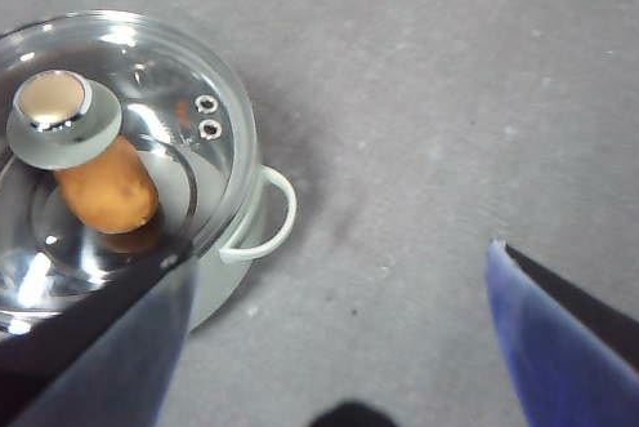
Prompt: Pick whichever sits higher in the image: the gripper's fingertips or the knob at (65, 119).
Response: The knob at (65, 119)

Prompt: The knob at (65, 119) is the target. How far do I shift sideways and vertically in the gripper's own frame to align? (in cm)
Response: Left 16.6 cm, down 4.1 cm

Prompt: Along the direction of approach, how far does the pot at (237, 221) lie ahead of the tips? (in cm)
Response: 23.2 cm

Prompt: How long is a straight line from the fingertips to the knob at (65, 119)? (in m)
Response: 0.275 m

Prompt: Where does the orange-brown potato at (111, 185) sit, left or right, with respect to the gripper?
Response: Left

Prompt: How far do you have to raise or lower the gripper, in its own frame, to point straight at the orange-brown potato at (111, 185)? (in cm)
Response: Down 10.9 cm

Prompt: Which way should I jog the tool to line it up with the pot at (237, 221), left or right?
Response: Left

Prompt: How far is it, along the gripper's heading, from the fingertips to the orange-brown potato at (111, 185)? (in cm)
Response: 26.6 cm

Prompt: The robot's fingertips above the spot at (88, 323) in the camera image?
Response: Yes

